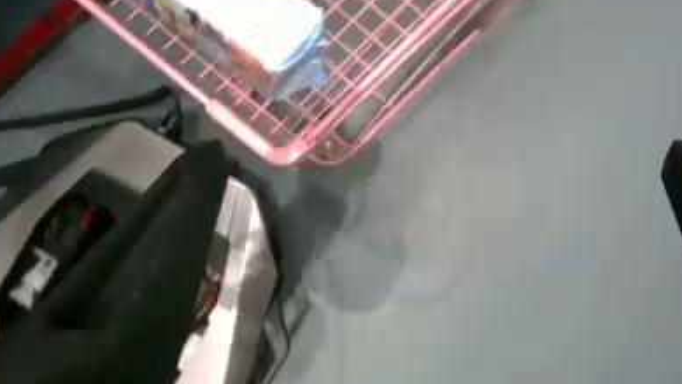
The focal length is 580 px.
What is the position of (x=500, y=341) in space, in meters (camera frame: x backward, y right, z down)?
(-1.079, 0.308, 0.288)

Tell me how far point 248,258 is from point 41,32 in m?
0.608

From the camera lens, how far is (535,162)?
106.0cm

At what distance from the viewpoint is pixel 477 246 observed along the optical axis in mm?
1066

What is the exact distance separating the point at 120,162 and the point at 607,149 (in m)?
0.863

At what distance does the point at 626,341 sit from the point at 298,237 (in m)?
0.667

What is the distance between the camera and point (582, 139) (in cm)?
105.3

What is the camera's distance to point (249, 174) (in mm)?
1053

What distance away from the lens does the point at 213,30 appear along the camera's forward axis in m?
0.477

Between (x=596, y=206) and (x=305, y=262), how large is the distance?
566mm

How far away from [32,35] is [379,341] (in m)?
0.858

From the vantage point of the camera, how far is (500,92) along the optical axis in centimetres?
106.1

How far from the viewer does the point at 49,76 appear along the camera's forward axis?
3.778 feet

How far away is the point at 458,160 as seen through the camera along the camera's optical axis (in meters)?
1.061

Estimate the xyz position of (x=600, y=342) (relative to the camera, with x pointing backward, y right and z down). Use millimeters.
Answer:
(-1072, 506, 296)

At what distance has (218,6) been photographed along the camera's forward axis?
463 millimetres

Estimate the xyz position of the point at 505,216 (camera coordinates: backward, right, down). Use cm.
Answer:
(-106.1, 31.4, 4.8)

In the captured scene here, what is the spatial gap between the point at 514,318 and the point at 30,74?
103.9 centimetres
